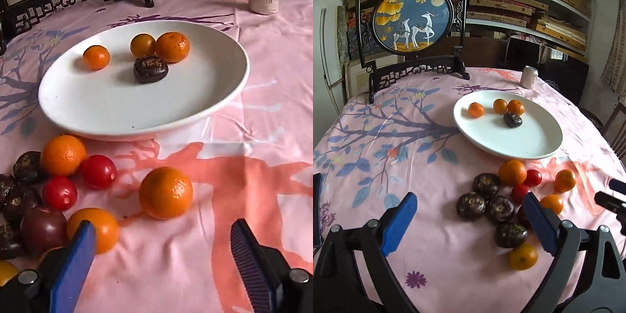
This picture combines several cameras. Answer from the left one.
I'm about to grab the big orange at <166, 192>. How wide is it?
Maybe 4.0 centimeters.
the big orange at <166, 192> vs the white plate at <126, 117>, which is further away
the white plate
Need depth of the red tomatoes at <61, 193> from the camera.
20.6 centimeters, roughly.
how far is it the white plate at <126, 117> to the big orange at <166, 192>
My estimate is 12.4 centimeters.
